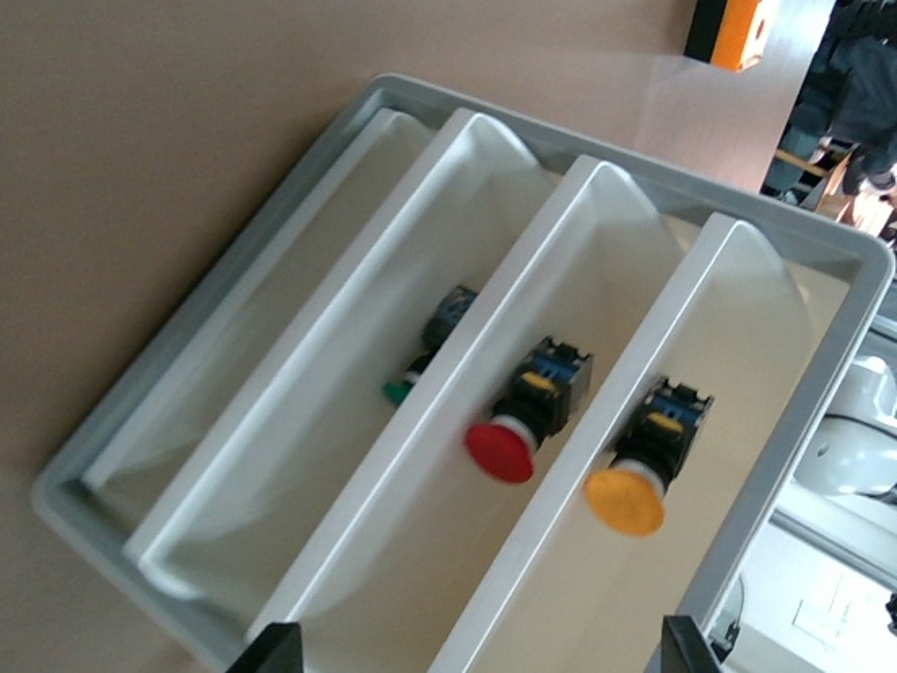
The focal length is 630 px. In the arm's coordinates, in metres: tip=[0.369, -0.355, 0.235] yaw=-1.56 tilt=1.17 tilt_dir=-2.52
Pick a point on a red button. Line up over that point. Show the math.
Red button: at (501, 451)
Where the gripper would land: (8, 274)
Error right in the picture ≈ 0.086 m
Error up in the picture ≈ -0.086 m
Picture right, in the arm's axes = (cos(yaw), sin(yaw)) = (cos(-1.56), sin(-1.56)) = (0.011, -1.000)
Picture up, in the arm's axes = (-sin(yaw), cos(yaw)) = (1.000, 0.011)
Move = error right · picture right + error up · picture up = 0.086 · (0.011, -1.000) + (-0.086) · (1.000, 0.011) = (-0.085, -0.087) m
New position = tip + move = (0.369, -0.355) + (-0.085, -0.087) = (0.284, -0.442) m
Distance to move = √((-0.085)² + (-0.087)²) = 0.122 m
Lined up to begin with (within 0.02 m)? 0.122 ≥ 0.02, so no
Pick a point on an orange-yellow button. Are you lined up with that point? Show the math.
Orange-yellow button: at (626, 496)
Where the gripper would land: (8, 274)
Error right in the picture ≈ 0.097 m
Error up in the picture ≈ -0.082 m
Picture right, in the arm's axes = (cos(yaw), sin(yaw)) = (cos(-1.56), sin(-1.56)) = (0.011, -1.000)
Picture up, in the arm's axes = (-sin(yaw), cos(yaw)) = (1.000, 0.011)
Move = error right · picture right + error up · picture up = 0.097 · (0.011, -1.000) + (-0.082) · (1.000, 0.011) = (-0.081, -0.098) m
New position = tip + move = (0.369, -0.355) + (-0.081, -0.098) = (0.288, -0.453) m
Distance to move = √((-0.081)² + (-0.098)²) = 0.127 m
Lined up (within 0.02 m)? 0.127 ≥ 0.02, so no
